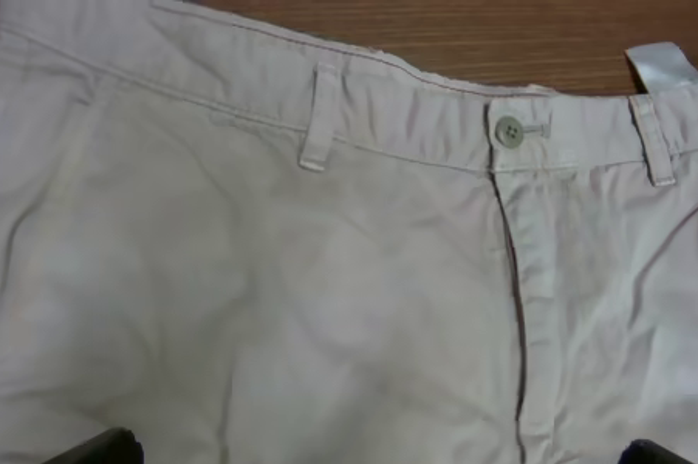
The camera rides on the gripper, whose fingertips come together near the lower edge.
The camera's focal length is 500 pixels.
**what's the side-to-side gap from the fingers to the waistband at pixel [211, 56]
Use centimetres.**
Left by 8.7 cm

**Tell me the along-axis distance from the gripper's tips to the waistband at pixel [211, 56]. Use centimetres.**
About 20.8 cm

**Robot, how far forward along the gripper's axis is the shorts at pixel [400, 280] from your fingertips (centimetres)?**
About 15.8 cm

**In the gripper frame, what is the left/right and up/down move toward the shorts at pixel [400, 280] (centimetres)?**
Right by 0.9 cm and down by 4.1 cm

